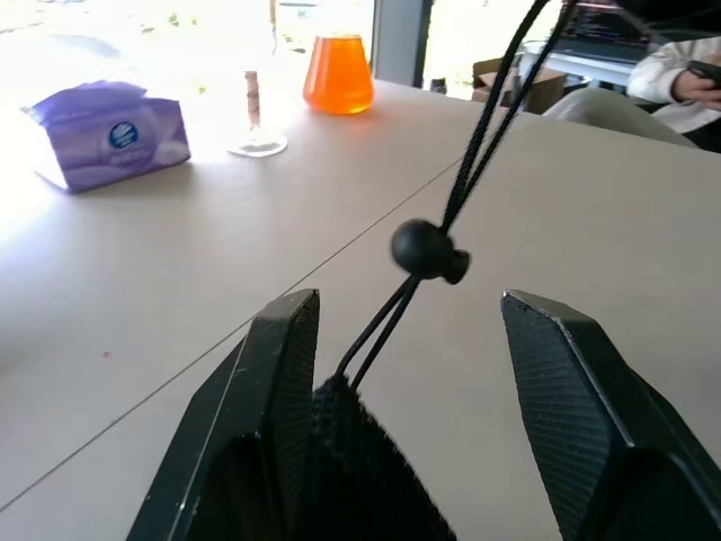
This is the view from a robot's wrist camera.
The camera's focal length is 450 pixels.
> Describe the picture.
Black gripper jaws are open around a black mesh pouch with a drawstring above a pale table, with a purple tissue pack and an orange container further back and a partly visible person at the right.
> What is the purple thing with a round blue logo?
A pack of tissues
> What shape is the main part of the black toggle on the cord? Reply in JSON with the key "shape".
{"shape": "sphere"}
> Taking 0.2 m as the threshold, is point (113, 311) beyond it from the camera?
Yes.
